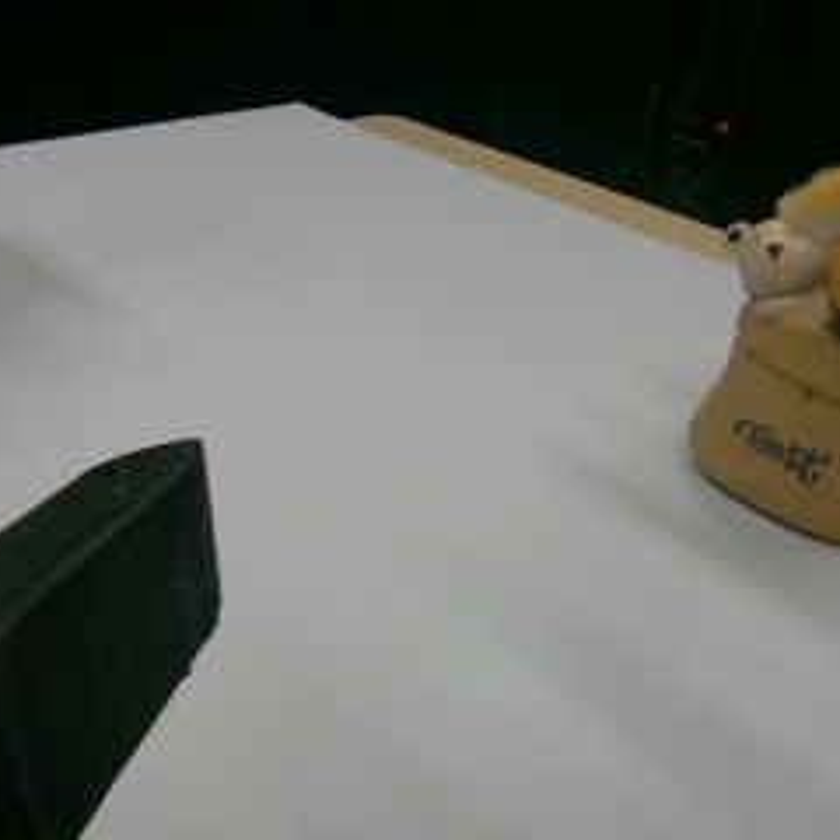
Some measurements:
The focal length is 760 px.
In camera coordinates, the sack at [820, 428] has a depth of 242 millimeters.
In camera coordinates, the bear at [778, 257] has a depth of 230 millimeters.
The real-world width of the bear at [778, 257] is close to 26 millimeters.
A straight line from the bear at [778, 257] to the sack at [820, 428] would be 56 millimeters long.
